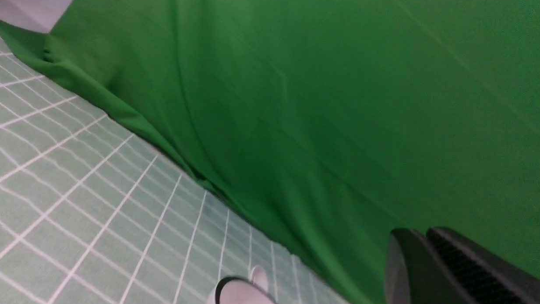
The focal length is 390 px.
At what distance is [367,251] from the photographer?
2.371 ft

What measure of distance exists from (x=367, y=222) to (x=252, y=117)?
0.281 metres

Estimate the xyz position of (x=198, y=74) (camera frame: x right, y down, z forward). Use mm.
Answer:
(-113, -123, 629)

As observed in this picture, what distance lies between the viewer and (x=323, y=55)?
2.089ft

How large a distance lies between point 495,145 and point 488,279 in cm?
69.7

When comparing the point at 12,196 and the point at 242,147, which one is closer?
the point at 12,196

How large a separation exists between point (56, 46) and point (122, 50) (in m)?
0.095

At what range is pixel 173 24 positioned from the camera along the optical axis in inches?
23.98

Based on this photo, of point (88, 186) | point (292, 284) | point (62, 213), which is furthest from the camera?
point (292, 284)

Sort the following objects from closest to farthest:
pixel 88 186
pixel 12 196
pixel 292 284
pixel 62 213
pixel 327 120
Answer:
pixel 12 196 → pixel 62 213 → pixel 88 186 → pixel 292 284 → pixel 327 120

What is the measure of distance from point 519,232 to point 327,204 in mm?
368

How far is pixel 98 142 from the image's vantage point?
52.6cm

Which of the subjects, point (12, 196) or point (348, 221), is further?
point (348, 221)

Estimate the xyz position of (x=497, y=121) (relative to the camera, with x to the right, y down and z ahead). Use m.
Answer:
(0.390, -0.053, 0.683)

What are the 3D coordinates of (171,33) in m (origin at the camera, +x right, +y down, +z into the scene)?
(-0.152, -0.183, 0.612)

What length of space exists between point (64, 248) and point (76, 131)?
0.704 feet

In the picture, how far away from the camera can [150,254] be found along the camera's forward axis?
1.366 feet

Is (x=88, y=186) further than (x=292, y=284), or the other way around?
(x=292, y=284)

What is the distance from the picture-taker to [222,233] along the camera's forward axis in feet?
1.883

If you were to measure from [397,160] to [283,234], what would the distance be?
23.7cm

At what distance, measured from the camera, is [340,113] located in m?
0.661

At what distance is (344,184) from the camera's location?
69.0 cm

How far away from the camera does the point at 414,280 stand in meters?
0.091
